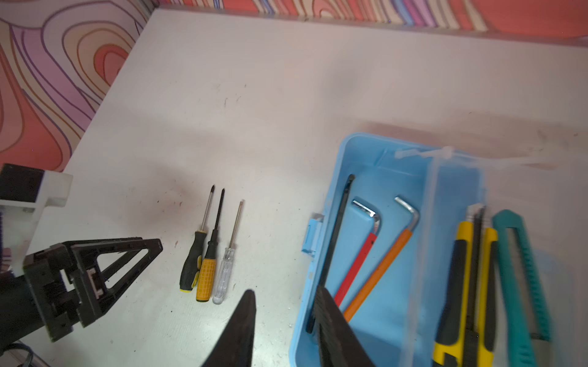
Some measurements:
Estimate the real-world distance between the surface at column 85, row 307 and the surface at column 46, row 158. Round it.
0.47 m.
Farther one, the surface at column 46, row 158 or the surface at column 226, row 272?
The surface at column 46, row 158.
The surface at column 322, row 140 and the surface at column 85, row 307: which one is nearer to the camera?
The surface at column 85, row 307.
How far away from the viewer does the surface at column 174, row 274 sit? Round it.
0.33 m.
